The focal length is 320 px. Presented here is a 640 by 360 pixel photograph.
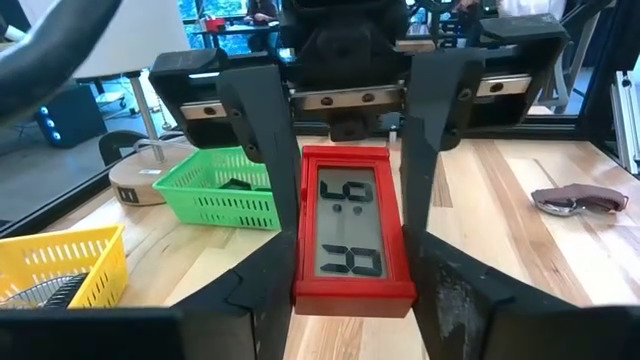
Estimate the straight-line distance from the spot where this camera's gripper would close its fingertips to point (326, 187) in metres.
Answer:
0.021

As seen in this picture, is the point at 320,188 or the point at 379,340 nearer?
the point at 320,188

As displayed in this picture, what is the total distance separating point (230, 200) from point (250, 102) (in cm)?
22.5

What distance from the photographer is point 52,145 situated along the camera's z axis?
10.103 feet

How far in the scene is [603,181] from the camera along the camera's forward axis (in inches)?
15.98

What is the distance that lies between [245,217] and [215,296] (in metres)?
0.306

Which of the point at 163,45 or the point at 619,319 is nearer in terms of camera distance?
the point at 619,319

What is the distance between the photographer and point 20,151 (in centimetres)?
300.1

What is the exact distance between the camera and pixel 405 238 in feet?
0.330

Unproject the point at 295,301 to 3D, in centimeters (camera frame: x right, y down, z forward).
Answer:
(-0.7, 3.3, 9.1)

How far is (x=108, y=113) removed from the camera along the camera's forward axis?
363.9 cm

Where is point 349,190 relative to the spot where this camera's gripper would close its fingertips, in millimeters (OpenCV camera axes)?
(0, -16, 8)

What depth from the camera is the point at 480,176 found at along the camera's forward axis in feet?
1.434

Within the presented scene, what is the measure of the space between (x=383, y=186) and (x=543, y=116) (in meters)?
0.584

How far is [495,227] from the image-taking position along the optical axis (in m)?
0.343

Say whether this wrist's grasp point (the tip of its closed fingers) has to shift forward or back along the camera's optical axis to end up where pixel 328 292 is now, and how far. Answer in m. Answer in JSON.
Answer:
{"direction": "back", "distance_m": 0.020}

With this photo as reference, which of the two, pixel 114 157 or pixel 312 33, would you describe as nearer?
pixel 312 33

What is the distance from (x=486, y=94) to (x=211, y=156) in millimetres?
374

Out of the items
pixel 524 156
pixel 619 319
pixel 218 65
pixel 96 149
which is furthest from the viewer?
pixel 96 149

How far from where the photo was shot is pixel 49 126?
2921 mm

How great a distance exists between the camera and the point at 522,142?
523 millimetres

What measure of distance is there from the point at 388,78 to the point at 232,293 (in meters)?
0.127

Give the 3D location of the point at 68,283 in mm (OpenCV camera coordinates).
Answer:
(-205, 81, 259)

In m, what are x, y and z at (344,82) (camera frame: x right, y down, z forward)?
(0.011, -0.049, 0.157)

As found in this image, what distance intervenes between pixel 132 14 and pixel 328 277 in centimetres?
38.0

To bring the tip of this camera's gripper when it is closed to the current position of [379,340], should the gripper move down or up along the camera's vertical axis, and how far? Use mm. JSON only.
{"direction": "down", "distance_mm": 98}

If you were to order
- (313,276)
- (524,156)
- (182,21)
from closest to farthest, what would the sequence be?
(313,276), (182,21), (524,156)
